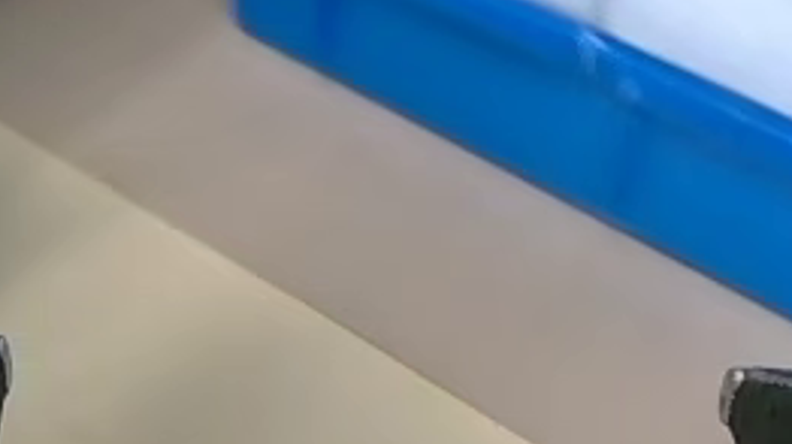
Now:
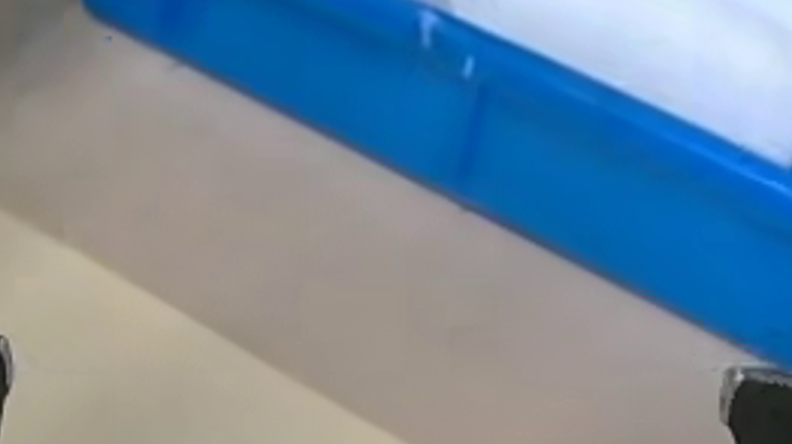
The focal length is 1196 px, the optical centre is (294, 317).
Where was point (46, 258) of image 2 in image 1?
[202, 264]
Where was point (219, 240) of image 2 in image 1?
[369, 252]
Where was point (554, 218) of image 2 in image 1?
[706, 240]
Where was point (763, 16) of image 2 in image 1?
out of view
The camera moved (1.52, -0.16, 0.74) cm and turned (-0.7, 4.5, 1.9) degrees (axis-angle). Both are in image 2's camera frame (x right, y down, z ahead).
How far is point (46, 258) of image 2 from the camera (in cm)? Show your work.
Match in image 1: (202, 264)
Lens distortion: small
Without the rotation = (202, 264) rotated by (0.7, -4.5, -1.9) degrees = (105, 253)
Disparity in x = 105 − 46 = 59 px
Pixels from centre = 105 − 294 = -189 px
Depth = (focal length × move right − pixels from centre × move ahead) / disparity = (1196 × 1.52 − (-189) × 0.74) / 59 = (1817.92 − (-139.86)) / 59 = 1957.78 / 59 = 33.2 cm
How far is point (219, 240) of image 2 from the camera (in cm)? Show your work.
Match in image 1: (369, 252)
Lens distortion: small
Without the rotation = (369, 252) rotated by (0.7, -4.5, -1.9) degrees = (273, 237)
Disparity in x = 273 − 219 = 54 px
Pixels from centre = 273 − 294 = -21 px
Depth = (focal length × move right − pixels from centre × move ahead) / disparity = (1196 × 1.52 − (-21) × 0.74) / 54 = (1817.92 − (-15.54)) / 54 = 1833.46 / 54 = 34.0 cm
